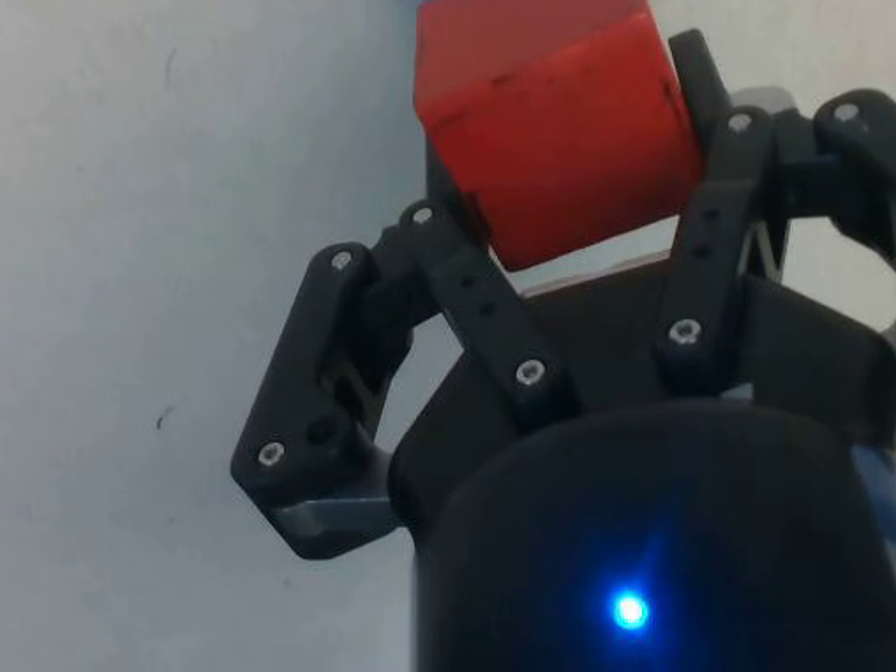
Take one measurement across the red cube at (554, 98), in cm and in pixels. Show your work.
Physical span ≈ 4.4 cm
Endpoints: (432, 144), (667, 57)
Apparent span = sqrt((667 - 432)^2 + (144 - 57)^2) = 251 px
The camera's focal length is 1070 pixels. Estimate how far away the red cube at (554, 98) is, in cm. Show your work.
Depth = focal length * physical span / apparent span = 1070 * 4.4 / 251 = 18.8 cm
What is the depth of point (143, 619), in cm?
56.6
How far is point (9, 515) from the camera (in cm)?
51.3
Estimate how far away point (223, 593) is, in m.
0.553
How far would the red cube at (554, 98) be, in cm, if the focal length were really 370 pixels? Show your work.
Depth = focal length * physical span / apparent span = 370 * 4.4 / 251 = 6.5 cm
